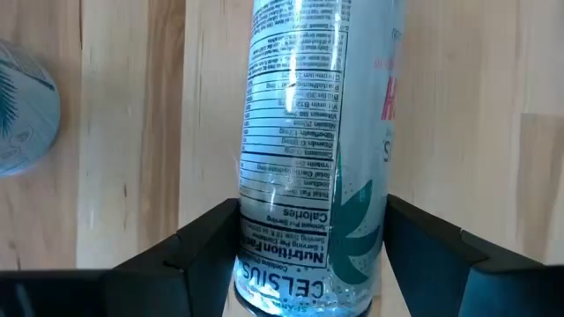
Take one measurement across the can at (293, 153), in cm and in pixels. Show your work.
True size ≈ 4.6 cm
Opposite edges: (242, 150), (388, 161)
Apparent size = √((388 − 242)² + (161 − 150)²) = 146 px
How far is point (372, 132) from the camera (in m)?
0.082
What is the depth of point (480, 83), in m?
0.149
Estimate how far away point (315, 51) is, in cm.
7.9
